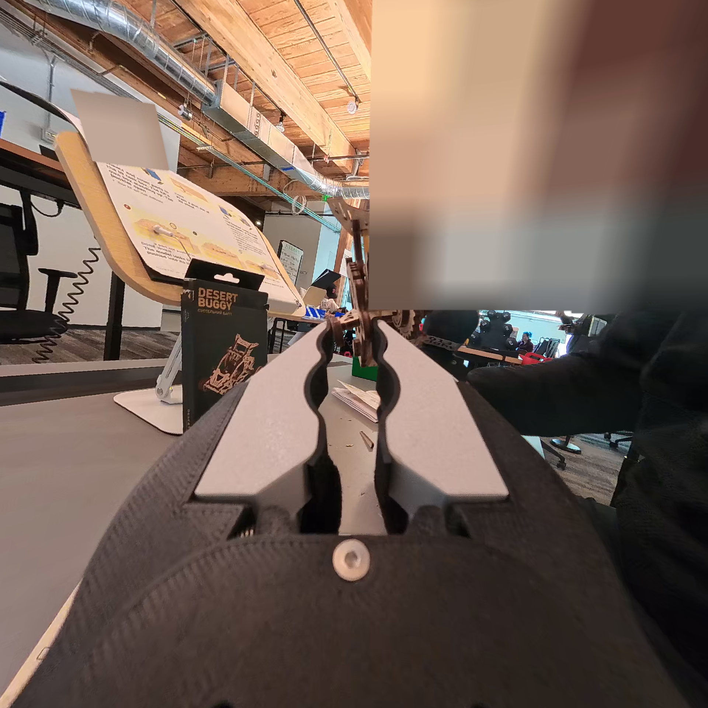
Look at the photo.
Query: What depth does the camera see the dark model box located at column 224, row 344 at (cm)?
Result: 33.0 cm or so.
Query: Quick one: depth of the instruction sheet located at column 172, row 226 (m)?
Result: The depth is 0.381 m.
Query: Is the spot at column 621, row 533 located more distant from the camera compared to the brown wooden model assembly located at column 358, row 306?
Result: Yep
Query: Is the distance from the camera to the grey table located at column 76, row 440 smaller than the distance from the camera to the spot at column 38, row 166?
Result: Yep
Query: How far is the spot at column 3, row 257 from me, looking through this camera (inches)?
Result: 61.4 in from the camera.
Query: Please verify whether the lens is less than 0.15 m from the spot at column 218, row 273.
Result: Nope
